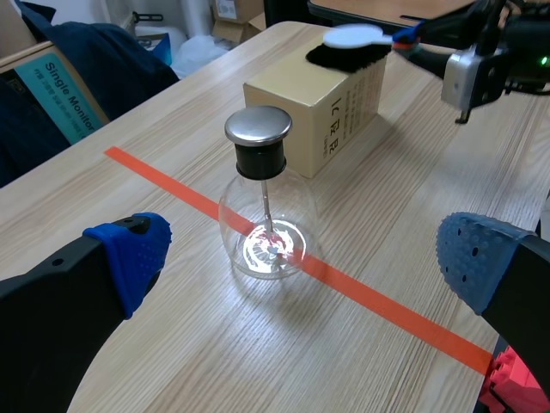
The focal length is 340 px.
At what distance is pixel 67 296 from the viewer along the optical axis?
7.2 cm

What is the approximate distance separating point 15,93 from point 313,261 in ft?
1.610

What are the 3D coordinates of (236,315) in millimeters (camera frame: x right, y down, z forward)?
(-38, 94, 311)

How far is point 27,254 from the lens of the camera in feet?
1.244

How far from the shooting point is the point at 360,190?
1.314 feet

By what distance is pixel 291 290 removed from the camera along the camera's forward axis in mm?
323

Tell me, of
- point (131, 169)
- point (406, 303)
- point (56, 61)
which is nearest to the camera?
point (406, 303)

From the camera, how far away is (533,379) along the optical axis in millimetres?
225

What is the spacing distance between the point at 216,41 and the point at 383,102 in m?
2.105

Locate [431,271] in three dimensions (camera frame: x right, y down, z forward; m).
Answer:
(0.148, 0.056, 0.324)

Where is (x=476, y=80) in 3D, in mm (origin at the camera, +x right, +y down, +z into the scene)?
(161, -108, 271)

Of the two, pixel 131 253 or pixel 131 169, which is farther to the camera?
pixel 131 169

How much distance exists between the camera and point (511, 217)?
357 millimetres

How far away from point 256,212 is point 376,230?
14.9cm

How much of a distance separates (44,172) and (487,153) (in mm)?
600

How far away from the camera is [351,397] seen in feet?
0.850

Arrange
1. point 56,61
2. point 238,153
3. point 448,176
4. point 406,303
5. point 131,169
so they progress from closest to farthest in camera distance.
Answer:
point 238,153
point 406,303
point 448,176
point 131,169
point 56,61

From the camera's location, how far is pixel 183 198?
41.6cm

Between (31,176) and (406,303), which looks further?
(31,176)

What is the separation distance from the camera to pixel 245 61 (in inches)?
25.59

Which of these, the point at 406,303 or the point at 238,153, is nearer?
the point at 238,153

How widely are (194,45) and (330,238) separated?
89.39 inches

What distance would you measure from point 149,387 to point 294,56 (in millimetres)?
386
